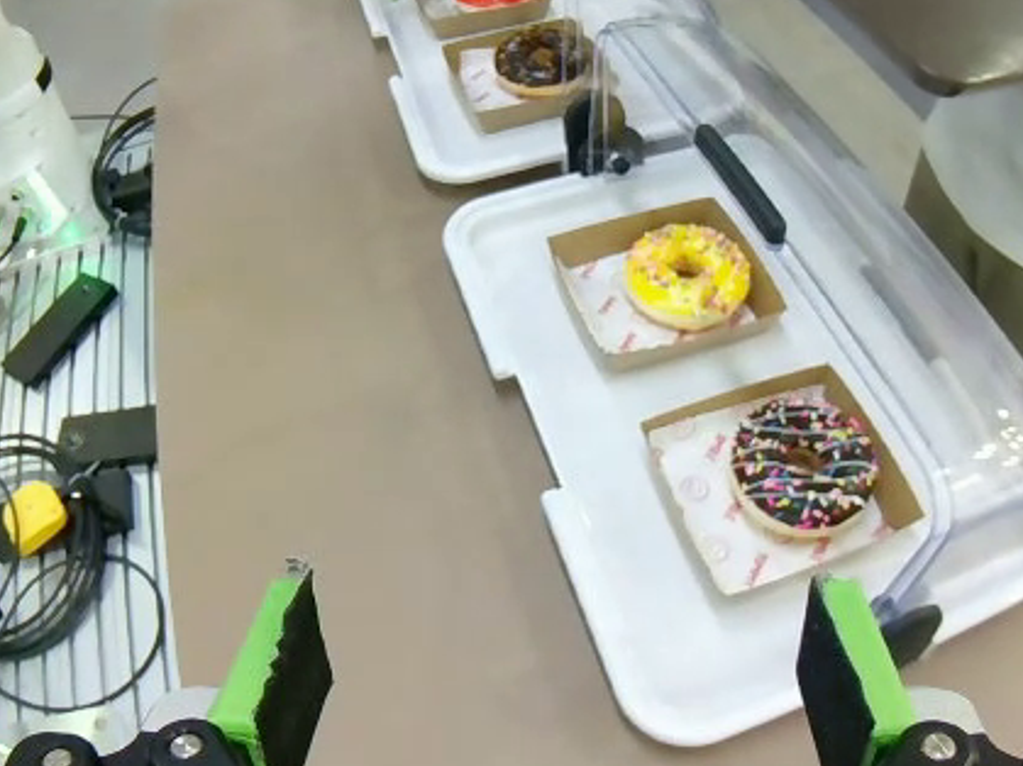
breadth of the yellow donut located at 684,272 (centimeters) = 9.0
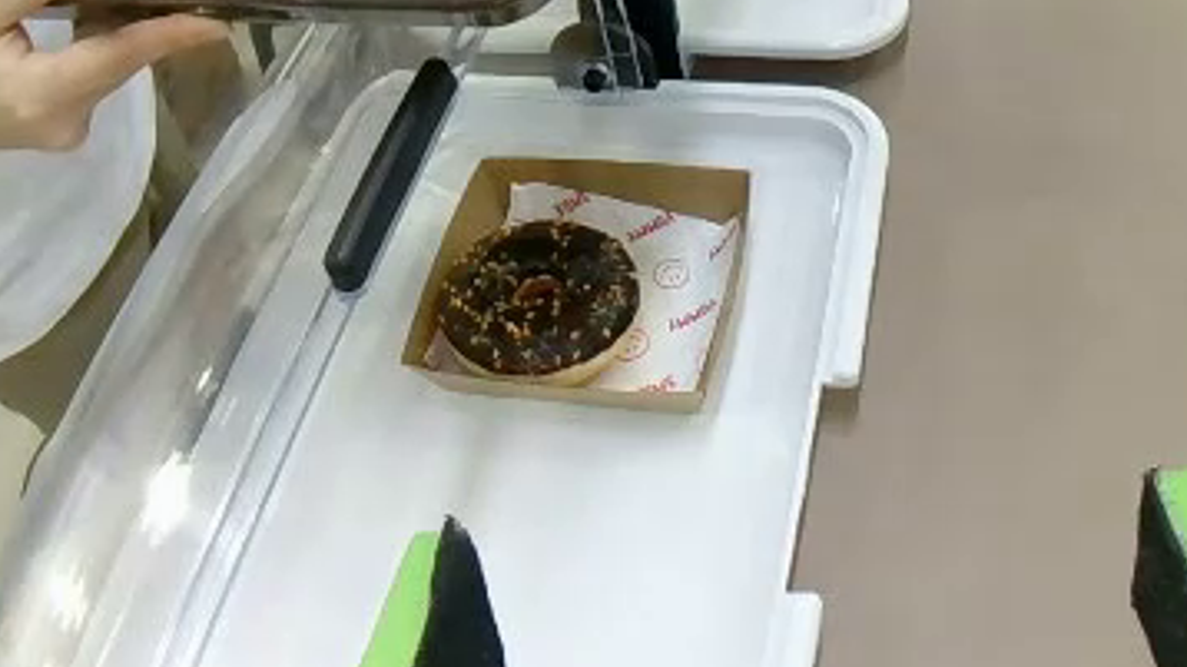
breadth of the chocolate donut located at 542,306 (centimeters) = 9.2
